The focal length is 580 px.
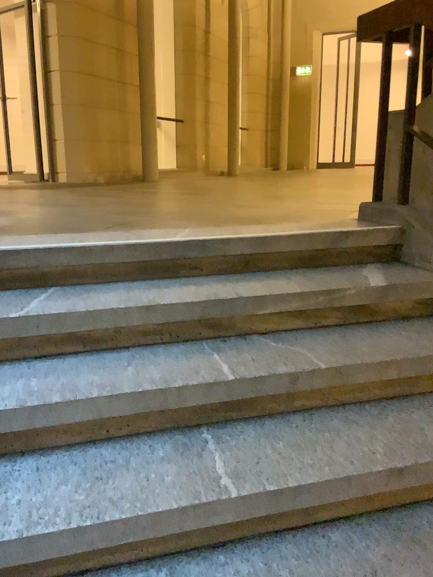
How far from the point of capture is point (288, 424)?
169cm

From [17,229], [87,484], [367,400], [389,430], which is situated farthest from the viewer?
[17,229]

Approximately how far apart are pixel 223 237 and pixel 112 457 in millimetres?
1049

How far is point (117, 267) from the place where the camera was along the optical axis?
2129mm

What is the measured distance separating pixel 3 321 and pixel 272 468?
89cm

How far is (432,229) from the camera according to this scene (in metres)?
2.40

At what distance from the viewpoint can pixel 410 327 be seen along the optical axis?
82.9 inches

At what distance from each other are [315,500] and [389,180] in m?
1.75

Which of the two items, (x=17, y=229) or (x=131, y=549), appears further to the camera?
(x=17, y=229)

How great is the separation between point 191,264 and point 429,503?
3.80ft

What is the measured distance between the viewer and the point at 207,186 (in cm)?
492

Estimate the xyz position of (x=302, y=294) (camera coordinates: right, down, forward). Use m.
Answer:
(0.30, 0.02, 2.05)

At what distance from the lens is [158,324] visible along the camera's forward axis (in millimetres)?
1895

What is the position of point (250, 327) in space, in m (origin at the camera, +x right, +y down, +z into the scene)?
(0.12, 0.13, 2.00)

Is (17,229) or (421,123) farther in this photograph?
(421,123)

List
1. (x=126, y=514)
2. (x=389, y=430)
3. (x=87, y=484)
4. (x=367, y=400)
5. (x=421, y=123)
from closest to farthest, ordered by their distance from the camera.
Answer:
(x=126, y=514)
(x=87, y=484)
(x=389, y=430)
(x=367, y=400)
(x=421, y=123)

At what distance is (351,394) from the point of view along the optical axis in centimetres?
179

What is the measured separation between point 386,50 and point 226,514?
2.10 m

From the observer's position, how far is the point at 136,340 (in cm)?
187

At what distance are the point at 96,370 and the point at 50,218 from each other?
129 cm

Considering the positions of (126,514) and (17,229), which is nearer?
(126,514)

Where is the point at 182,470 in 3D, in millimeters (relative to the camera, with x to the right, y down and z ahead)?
(-84, 455, 1431)

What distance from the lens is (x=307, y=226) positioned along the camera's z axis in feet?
8.27
